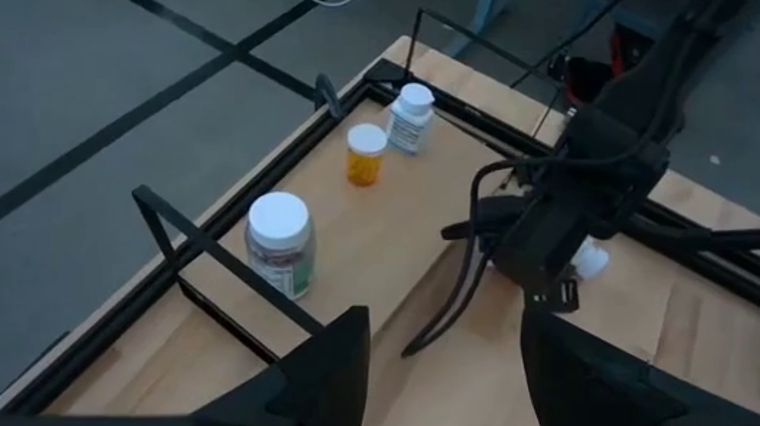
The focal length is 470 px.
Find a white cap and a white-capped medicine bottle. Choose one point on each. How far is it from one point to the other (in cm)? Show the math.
White cap: at (278, 213), depth ≈ 39.9 cm
White-capped medicine bottle: at (411, 110), depth ≈ 57.0 cm
Difference in the image plane ≈ 18.2 cm
Depth difference = 57.0 − 39.9 = 17.1 cm
Total distance = √(difference in the image plane² + depth difference²) = √(18.2² + 17.1²) = 25.0 cm
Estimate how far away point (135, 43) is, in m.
1.921
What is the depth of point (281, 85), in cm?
195.1
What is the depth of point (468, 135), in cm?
71.2
